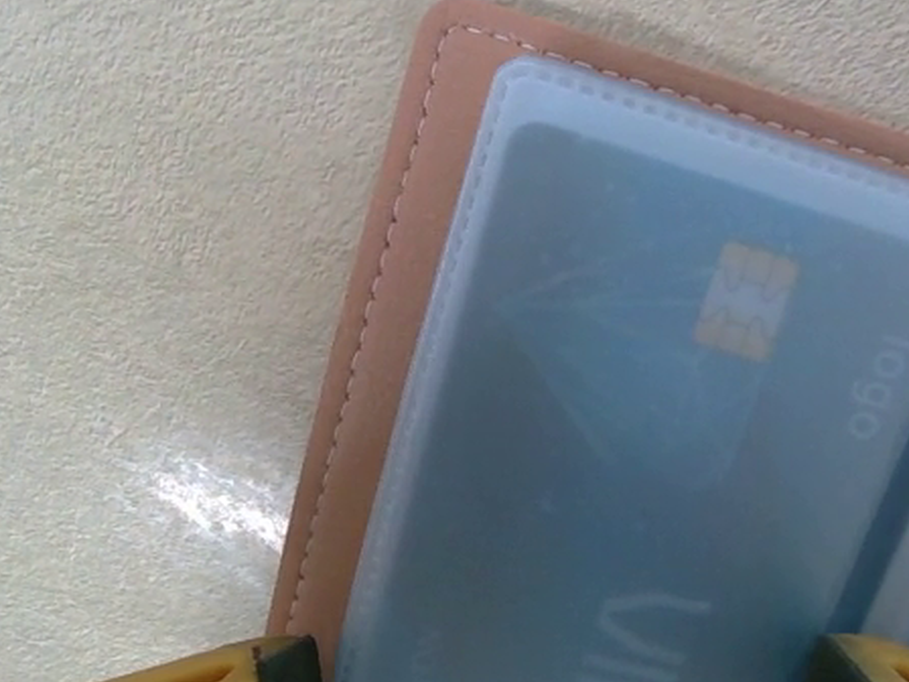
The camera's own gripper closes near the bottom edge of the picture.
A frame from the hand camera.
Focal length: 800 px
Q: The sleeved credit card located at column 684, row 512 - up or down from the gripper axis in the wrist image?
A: Up.
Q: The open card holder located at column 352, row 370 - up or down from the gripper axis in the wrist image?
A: Up.
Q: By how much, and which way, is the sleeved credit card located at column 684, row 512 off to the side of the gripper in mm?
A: Right by 13 millimetres.
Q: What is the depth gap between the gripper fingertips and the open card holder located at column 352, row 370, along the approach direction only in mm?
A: Approximately 17 millimetres.
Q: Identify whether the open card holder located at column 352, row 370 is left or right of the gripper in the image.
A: Left.
